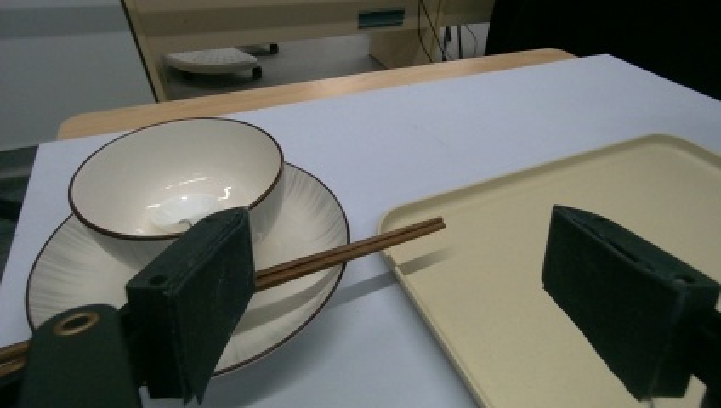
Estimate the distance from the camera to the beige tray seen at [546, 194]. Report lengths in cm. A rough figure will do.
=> about 33 cm
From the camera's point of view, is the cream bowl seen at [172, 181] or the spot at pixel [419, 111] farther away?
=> the spot at pixel [419, 111]
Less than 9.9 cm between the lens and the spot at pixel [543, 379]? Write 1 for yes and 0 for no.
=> 0
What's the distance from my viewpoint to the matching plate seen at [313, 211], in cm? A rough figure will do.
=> about 27 cm
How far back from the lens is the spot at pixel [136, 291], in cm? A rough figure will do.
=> about 6 cm
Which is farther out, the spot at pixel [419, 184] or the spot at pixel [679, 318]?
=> the spot at pixel [419, 184]
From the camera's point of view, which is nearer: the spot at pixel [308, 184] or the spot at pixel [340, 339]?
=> the spot at pixel [340, 339]
